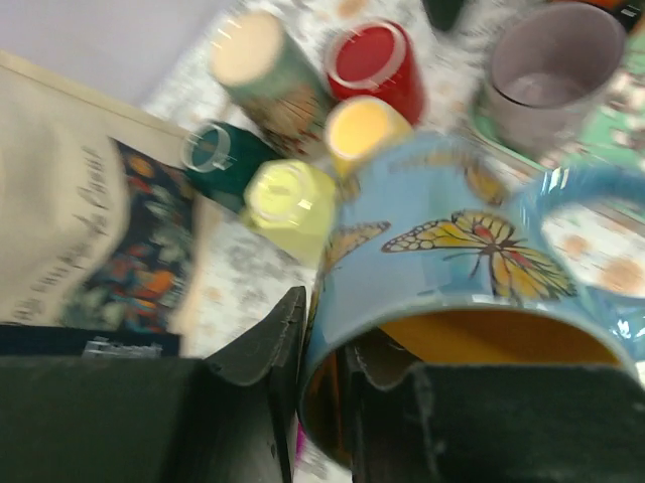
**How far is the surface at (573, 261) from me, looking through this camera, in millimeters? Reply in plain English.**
The distance from the camera to the surface at (573, 261) is 323 millimeters.

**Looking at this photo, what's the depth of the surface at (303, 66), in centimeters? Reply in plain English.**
In this image, the depth of the surface at (303, 66) is roughly 35.1 centimeters.

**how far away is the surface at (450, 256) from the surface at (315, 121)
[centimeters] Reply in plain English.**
distance from the surface at (315, 121) to the surface at (450, 256) is roughly 32.0 centimeters

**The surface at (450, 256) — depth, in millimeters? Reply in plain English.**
The depth of the surface at (450, 256) is 99 millimeters.

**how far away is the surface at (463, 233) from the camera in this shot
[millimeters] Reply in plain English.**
The distance from the camera to the surface at (463, 233) is 106 millimeters.

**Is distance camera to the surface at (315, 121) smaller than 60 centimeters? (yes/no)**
Yes.

